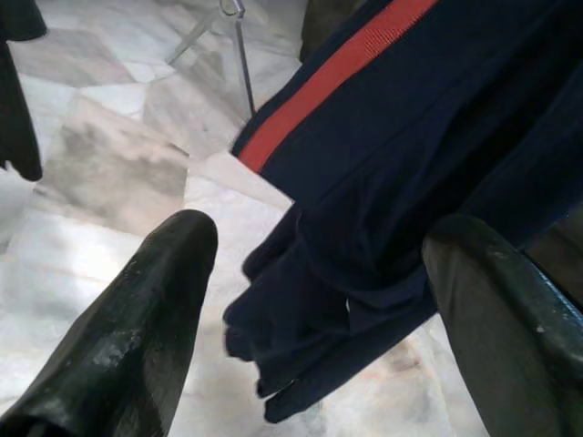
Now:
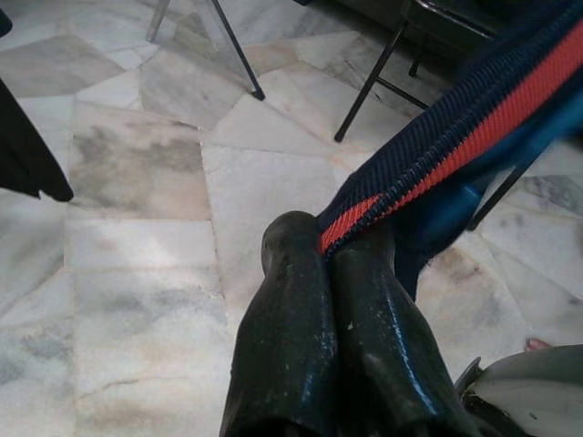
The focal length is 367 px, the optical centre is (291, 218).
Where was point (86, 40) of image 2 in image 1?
[106, 43]
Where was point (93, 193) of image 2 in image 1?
[63, 188]
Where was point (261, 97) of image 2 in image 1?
hidden
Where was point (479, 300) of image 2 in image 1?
[413, 395]
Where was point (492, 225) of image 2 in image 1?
[439, 324]
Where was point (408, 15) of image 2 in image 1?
hidden
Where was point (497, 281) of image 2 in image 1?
[433, 380]
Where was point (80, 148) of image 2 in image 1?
[65, 140]
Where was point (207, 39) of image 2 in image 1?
[222, 78]
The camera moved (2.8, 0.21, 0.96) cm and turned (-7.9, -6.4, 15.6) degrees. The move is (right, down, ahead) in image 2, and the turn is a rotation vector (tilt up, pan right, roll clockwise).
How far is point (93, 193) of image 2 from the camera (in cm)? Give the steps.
Same point in image 1: (63, 188)
Lens distortion: small
Without the rotation = (63, 188) rotated by (7.9, 6.4, -15.6) degrees = (108, 195)
Parallax in x = 108 − 93 = 15 px
Pixels from centre = 108 − 291 = -183 px
Depth = (focal length × move right − pixels from centre × move ahead) / parallax = (367 × 2.8 − (-183) × 0.96) / 15 = (1027.6 − (-175.68)) / 15 = 1203.28 / 15 = 80.2 cm
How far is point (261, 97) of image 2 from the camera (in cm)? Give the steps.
Same point in image 1: hidden, so can't triangulate
Depth by eye ≈ 102.2 cm
